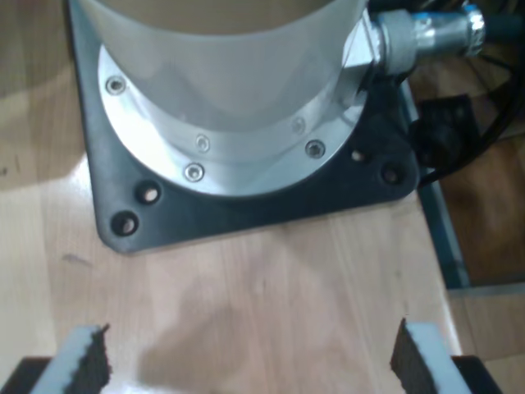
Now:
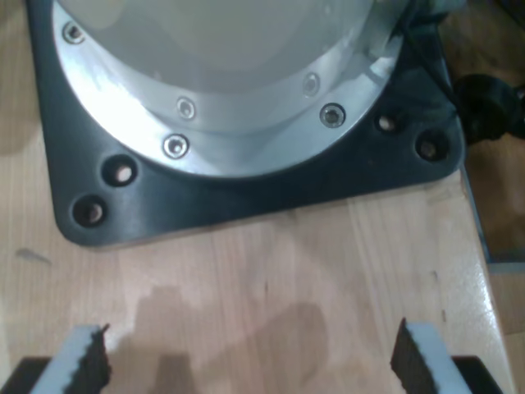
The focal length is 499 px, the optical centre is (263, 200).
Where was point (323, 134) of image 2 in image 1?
[308, 163]
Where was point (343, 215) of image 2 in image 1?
[325, 227]
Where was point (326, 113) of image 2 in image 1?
[310, 148]
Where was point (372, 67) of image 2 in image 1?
[345, 113]
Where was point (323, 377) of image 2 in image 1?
[310, 356]
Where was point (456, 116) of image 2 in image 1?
[411, 151]
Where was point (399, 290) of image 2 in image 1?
[370, 286]
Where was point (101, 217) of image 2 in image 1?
[133, 228]
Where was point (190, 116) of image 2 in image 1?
[205, 149]
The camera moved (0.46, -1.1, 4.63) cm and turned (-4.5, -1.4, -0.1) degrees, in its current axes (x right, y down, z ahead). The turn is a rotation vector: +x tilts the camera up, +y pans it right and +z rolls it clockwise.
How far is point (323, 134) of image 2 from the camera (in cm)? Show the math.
Same point in image 1: (308, 163)
Lens distortion: small
Without the rotation = (308, 163) rotated by (4.5, 1.4, 0.1) degrees = (321, 123)
Disparity in y = 123 - 134 = -11 px
Pixels from centre = 123 - 200 = -77 px
Depth = (focal length · move down - pixels from centre · move ahead) / disparity = (499 · (-1.1) - (-77) · 4.63) / (-11) = (-548.9 - (-356.51)) / (-11) = -192.39 / (-11) = 17.5 cm
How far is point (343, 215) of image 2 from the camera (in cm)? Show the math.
Same point in image 1: (325, 227)
Lens distortion: small
Without the rotation = (325, 227) rotated by (4.5, 1.4, 0.1) degrees = (337, 188)
Disparity in y = 188 - 215 = -27 px
Pixels from centre = 188 - 200 = -12 px
Depth = (focal length · move down - pixels from centre · move ahead) / disparity = (499 · (-1.1) - (-12) · 4.63) / (-27) = (-548.9 - (-55.56)) / (-27) = -493.34 / (-27) = 18.3 cm
